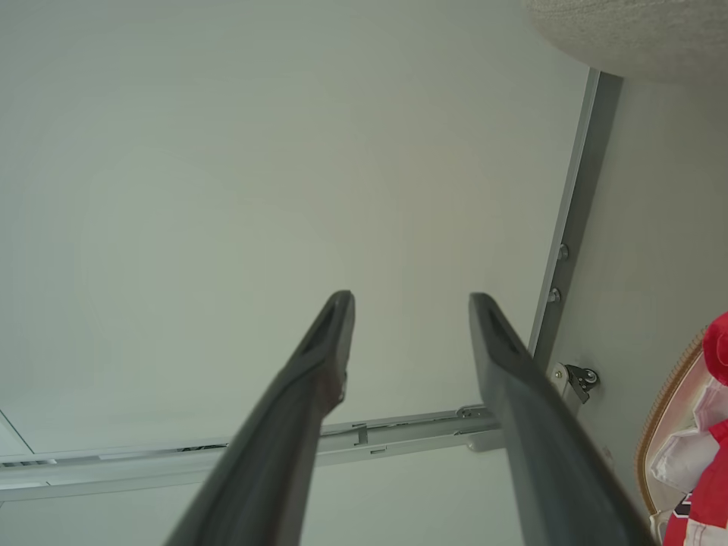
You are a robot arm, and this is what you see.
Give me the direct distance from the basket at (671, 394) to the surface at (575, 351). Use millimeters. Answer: Roughly 420 millimeters in a straight line.
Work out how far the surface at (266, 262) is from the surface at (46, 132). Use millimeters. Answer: Somewhere around 359 millimeters.
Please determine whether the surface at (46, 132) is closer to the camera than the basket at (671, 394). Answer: nope
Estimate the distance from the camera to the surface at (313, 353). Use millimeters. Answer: It's roughly 91 millimeters from the lens.
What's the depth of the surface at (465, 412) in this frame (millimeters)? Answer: Looks like 900 millimeters.
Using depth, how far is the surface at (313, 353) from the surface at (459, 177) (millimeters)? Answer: approx 588 millimeters
